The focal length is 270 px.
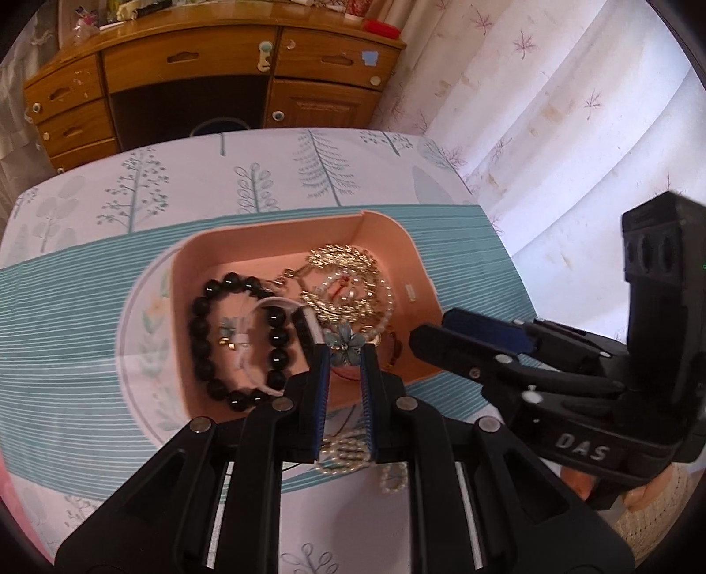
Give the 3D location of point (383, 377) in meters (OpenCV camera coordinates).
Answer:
(0.014, 0.037, 0.095)

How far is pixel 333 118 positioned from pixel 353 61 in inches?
8.39

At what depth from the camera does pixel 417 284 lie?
20.7 cm

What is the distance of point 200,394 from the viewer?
147mm

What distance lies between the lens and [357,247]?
249 mm

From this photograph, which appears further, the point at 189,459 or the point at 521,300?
the point at 521,300

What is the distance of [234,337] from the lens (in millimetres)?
183

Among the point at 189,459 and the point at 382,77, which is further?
the point at 382,77

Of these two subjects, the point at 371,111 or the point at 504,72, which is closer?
the point at 504,72

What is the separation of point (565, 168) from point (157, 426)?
57.3cm

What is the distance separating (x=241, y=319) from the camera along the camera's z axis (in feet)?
0.620

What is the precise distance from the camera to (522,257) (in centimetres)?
39.9

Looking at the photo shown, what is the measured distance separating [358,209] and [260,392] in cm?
19.7

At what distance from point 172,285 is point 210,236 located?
0.145 feet

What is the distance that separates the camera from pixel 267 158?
0.274 m

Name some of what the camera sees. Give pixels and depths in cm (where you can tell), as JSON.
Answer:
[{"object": "gold chain", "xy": [344, 265]}, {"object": "pearl necklace", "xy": [349, 451]}, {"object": "leaf-print curtain", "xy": [552, 133], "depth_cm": 29.6}, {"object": "teal-striped tablecloth", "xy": [66, 309]}, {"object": "black bead bracelet", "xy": [199, 327]}, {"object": "open pink box", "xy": [265, 234], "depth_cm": 19.1}]

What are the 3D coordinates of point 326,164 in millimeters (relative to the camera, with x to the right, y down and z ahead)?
(-23, -131, 294)

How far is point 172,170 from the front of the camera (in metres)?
0.232
